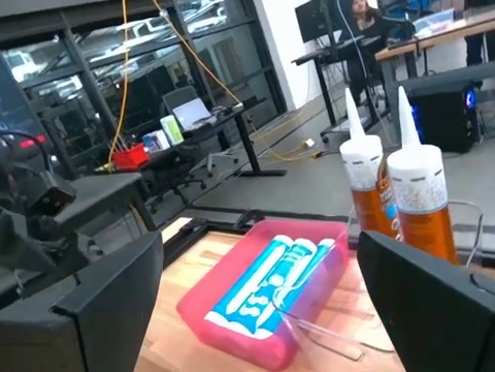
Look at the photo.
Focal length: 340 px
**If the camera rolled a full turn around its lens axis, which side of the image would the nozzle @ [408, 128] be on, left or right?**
right

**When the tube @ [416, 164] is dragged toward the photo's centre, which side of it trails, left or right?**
right

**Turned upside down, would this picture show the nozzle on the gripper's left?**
yes

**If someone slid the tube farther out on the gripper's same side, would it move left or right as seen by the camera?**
right

